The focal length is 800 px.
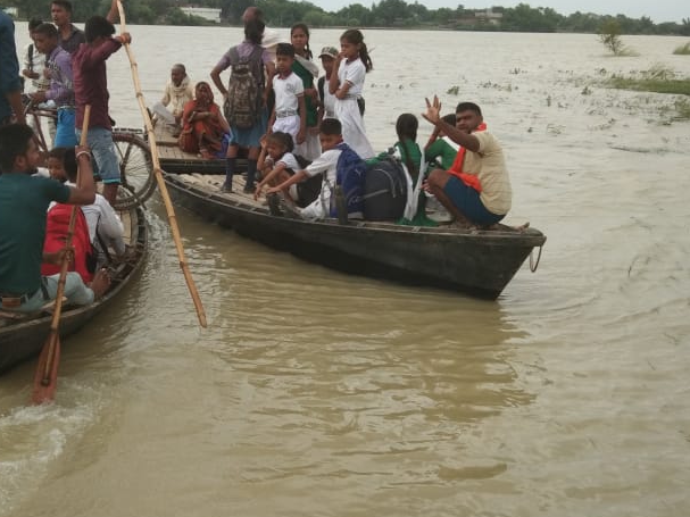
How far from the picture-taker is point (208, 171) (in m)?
9.79

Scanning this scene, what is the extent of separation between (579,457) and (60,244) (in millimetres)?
3396

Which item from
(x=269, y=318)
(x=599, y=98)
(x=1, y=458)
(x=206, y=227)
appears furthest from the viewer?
(x=599, y=98)

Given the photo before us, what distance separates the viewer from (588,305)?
22.7 ft

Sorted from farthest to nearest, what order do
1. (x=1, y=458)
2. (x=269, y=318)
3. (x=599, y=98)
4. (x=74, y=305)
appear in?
(x=599, y=98) → (x=269, y=318) → (x=74, y=305) → (x=1, y=458)

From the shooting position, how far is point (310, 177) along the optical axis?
7.20m

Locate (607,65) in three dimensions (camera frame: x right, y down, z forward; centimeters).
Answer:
(1346, -1003, 4323)

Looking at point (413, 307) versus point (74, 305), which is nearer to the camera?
point (74, 305)

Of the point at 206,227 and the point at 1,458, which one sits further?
the point at 206,227

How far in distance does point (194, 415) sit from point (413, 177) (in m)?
3.20

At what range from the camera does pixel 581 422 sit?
4.87 m

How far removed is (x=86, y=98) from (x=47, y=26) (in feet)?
4.05

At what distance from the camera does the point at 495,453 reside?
4.42 m

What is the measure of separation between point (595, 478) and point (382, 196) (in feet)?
10.4

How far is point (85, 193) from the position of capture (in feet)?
14.9

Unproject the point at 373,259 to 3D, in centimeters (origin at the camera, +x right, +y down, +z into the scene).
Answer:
(23, 1, 687)

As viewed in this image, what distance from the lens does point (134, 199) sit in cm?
690

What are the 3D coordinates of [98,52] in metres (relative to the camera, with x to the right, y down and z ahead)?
(-2.07, -1.73, 6.51)

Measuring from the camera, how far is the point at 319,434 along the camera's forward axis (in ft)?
14.6

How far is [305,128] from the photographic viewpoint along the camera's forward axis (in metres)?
7.85

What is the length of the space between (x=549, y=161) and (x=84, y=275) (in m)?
10.4

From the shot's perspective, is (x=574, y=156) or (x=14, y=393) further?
(x=574, y=156)

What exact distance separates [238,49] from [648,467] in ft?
18.0
